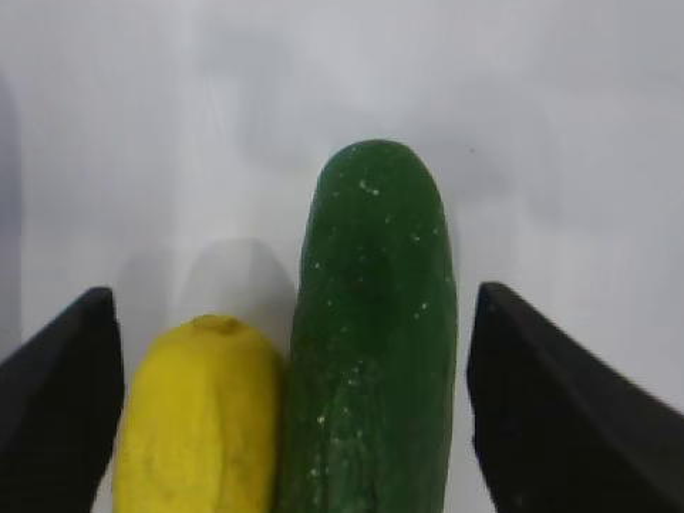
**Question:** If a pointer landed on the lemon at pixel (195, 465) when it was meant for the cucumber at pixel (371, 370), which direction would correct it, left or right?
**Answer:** right

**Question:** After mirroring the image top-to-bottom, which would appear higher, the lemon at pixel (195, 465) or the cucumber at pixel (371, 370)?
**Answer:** the lemon

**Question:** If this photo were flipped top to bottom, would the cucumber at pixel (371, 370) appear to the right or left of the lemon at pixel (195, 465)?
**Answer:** right

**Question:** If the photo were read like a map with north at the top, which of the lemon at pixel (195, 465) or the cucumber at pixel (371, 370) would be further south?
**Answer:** the lemon

